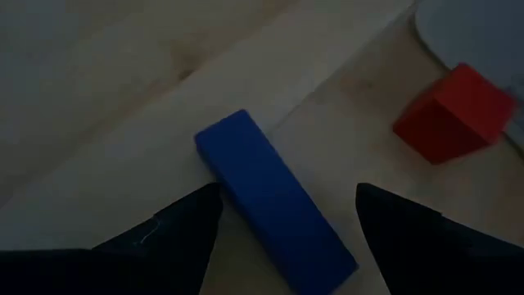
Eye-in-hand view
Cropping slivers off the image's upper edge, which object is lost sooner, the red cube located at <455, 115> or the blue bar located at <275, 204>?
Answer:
the red cube
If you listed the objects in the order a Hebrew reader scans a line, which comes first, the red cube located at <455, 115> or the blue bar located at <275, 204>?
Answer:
the red cube
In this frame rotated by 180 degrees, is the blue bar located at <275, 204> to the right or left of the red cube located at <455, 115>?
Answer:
right
